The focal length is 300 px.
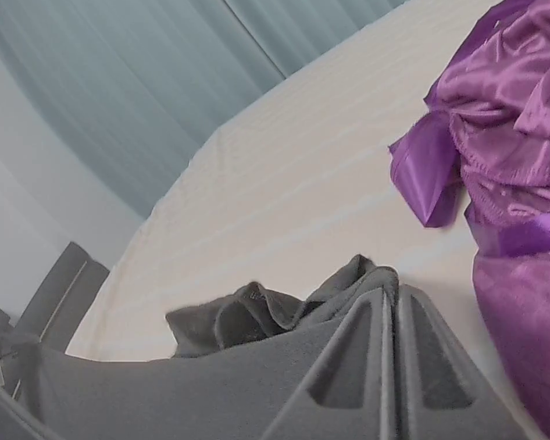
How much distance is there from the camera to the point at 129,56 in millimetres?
1537

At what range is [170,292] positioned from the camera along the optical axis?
0.452 metres

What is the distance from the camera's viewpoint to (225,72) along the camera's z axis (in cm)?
144.9

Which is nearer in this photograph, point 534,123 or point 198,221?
point 534,123

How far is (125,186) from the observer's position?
7.594 feet

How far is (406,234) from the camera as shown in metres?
0.198

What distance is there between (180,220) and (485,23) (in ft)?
2.124

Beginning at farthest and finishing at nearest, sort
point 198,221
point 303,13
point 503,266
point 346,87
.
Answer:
point 303,13 > point 198,221 > point 346,87 > point 503,266

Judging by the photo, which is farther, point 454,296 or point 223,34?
point 223,34

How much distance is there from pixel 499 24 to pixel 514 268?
0.172m

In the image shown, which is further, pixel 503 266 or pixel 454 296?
pixel 454 296

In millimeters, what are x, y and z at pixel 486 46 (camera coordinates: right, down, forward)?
(124, -102, 129)

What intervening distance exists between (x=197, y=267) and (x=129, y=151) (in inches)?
74.88

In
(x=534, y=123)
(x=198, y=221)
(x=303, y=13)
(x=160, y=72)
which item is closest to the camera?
(x=534, y=123)

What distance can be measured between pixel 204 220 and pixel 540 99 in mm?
525

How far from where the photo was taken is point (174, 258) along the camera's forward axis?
0.534 metres

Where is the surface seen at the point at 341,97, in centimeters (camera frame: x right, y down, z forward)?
(10.8, -20.8, 48.4)

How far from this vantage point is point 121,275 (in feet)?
2.472

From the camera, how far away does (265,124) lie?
2.429 ft

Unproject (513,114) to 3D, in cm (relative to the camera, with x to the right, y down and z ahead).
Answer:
(11.9, -4.9, 11.4)

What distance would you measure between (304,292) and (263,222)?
149 mm

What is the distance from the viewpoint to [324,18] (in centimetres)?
111.7

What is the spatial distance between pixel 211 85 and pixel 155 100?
39.8 cm
